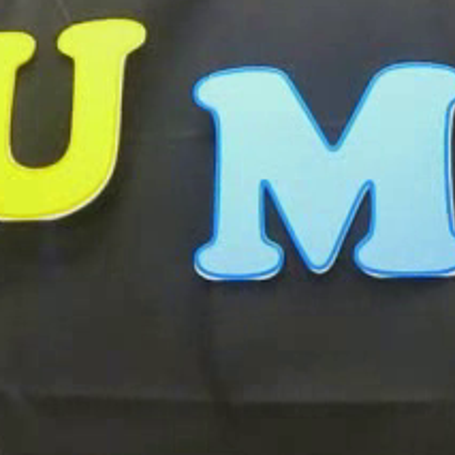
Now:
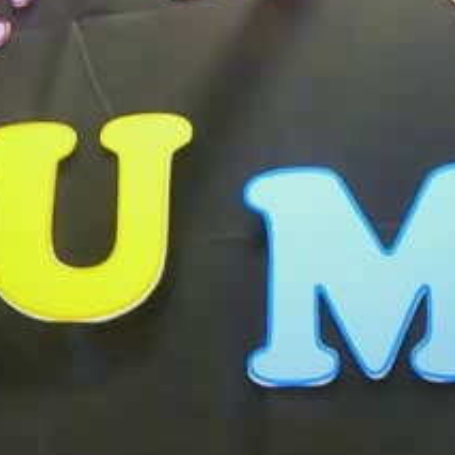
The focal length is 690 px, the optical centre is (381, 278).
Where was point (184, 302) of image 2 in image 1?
[134, 198]
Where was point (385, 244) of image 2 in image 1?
[331, 141]
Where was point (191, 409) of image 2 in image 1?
[138, 305]
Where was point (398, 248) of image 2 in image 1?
[343, 145]
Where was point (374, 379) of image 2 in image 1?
[318, 274]
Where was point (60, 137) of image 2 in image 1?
[20, 44]
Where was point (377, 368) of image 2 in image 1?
[320, 263]
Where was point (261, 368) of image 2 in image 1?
[207, 262]
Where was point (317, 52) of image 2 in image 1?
out of view
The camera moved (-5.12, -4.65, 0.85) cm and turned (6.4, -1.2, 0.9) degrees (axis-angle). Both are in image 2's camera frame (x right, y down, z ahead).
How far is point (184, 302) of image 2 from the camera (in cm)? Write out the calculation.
In image 1: (134, 198)
Lens distortion: too large to triangulate
Depth by eye: about 83.1 cm
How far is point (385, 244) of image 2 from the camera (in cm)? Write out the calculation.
In image 1: (331, 141)
Lens distortion: too large to triangulate
Depth by eye: about 82.3 cm
